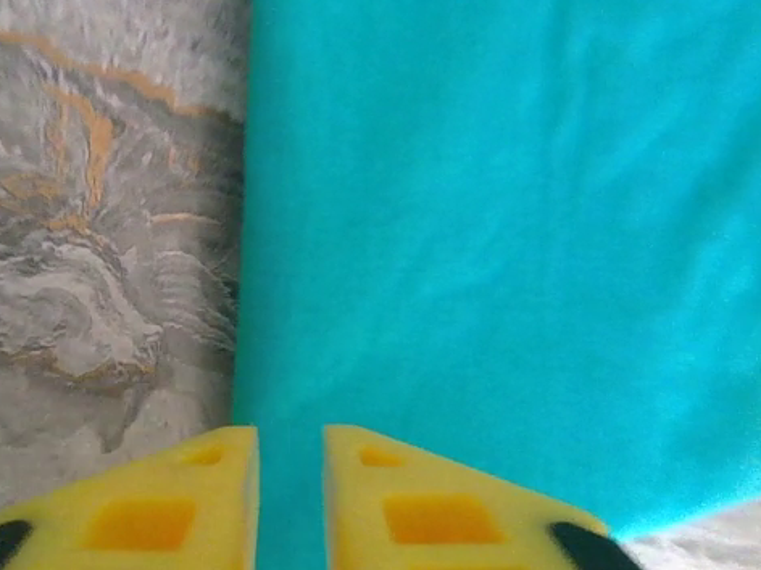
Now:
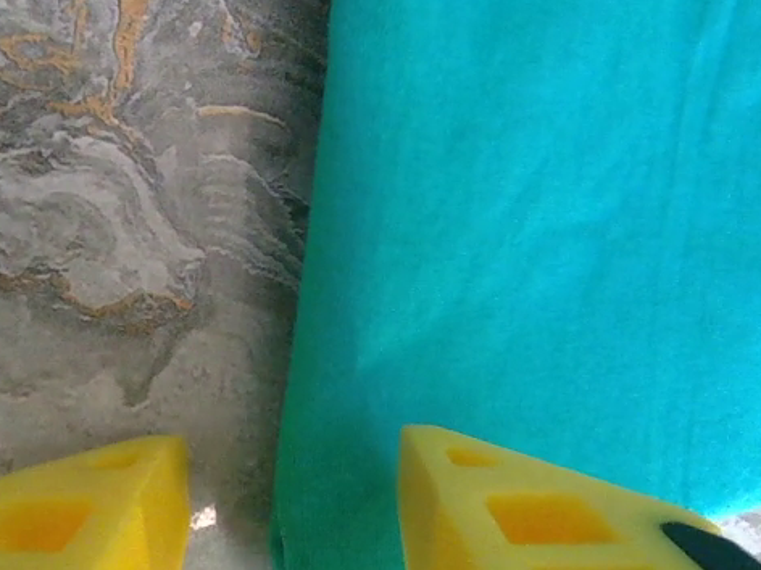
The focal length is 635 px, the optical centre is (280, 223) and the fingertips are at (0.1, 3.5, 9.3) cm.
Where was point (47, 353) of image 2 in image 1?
[41, 412]
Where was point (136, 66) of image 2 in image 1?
[103, 190]
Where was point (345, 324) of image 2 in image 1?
[271, 377]
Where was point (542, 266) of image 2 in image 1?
[438, 323]
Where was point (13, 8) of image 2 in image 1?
[11, 155]
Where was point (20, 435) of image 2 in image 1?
[21, 479]
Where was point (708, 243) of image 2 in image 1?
[584, 297]
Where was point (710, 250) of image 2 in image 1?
[587, 302]
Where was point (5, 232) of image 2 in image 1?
[7, 320]
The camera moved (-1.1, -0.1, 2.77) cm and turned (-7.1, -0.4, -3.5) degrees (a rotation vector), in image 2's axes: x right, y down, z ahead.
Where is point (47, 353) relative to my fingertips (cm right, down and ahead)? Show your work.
Match in image 1: (41, 412)
Lens distortion: small
With the camera's turn undone = (41, 412) rotated by (7.1, 0.4, 3.5) degrees = (44, 314)
Parallax in y = 314 − 353 = -39 px
Pixels from centre = 314 − 223 = 91 px
Depth = (focal length × move down − pixels from centre × move ahead) / parallax = (635 × (-0.1) − 91 × 2.77) / (-39) = (-63.5 − 252.07) / (-39) = -315.57 / (-39) = 8.1 cm
Right of the camera = (x − centre x) × depth / focal length = (47 − 280) × 8.1 / 635 = -3.0 cm
Down from the camera = (y − centre y) × depth / focal length = (353 − 223) × 8.1 / 635 = 1.7 cm
From the fingertips = (right, down, depth) − fingertips = (-3.0, 1.7, 8.1) − (0.1, 3.5, 9.3) = (-3.1, -1.8, -1.2) cm
Between the fingers? no
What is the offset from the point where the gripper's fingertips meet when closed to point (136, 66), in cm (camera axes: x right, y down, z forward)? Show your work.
Match in image 1: (103, 190)
Lens distortion: small
With the camera's turn undone = (103, 190) rotated by (7.1, 0.4, 3.5) degrees = (110, 100)
Parallax in y = 100 − 66 = 34 px
Pixels from centre = 100 − 223 = -123 px
Depth = (focal length × move down − pixels from centre × move ahead) / parallax = (635 × (-0.1) − (-123) × 2.77) / 34 = (-63.5 − (-340.71)) / 34 = 277.21 / 34 = 8.2 cm
Right of the camera = (x − centre x) × depth / focal length = (136 − 280) × 8.2 / 635 = -1.9 cm
Down from the camera = (y − centre y) × depth / focal length = (66 − 223) × 8.2 / 635 = -2.0 cm
From the fingertips = (right, down, depth) − fingertips = (-1.9, -2.0, 8.2) − (0.1, 3.5, 9.3) = (-2.0, -5.5, -1.1) cm
Between the fingers? no
